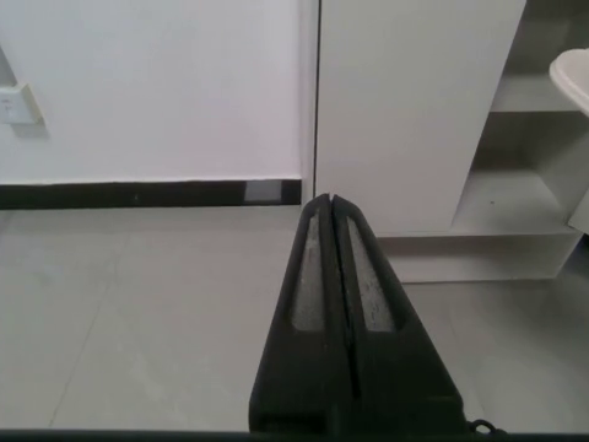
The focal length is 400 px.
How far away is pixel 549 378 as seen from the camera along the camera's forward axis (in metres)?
0.739

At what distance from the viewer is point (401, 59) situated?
568 millimetres

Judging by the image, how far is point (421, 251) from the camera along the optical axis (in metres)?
0.895

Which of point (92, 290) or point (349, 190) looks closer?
point (349, 190)

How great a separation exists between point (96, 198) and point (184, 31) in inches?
19.34

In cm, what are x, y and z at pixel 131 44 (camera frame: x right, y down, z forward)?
(-33.6, -36.3, 82.5)

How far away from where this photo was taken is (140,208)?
3.470ft

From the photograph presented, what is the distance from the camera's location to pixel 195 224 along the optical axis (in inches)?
40.17

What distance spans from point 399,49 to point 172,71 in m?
0.514

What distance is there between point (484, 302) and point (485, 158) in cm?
34.7

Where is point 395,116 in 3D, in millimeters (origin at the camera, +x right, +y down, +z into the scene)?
(157, -163, 624)

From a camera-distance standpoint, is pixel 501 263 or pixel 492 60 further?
pixel 501 263

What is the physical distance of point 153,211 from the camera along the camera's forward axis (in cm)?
104.9

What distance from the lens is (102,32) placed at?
0.808 metres

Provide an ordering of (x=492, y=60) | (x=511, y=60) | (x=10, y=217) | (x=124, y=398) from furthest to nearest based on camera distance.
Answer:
(x=10, y=217)
(x=511, y=60)
(x=124, y=398)
(x=492, y=60)

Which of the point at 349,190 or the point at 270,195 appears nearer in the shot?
the point at 349,190

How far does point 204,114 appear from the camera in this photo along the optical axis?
0.924 metres

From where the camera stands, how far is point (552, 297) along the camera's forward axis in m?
0.875

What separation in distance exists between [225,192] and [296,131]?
0.808 feet

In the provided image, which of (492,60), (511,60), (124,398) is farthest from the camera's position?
(511,60)

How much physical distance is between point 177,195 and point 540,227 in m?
0.845

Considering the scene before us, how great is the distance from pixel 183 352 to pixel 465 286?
2.042 feet

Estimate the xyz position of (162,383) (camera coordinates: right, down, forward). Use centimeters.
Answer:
(-24.3, 29.8, 72.6)
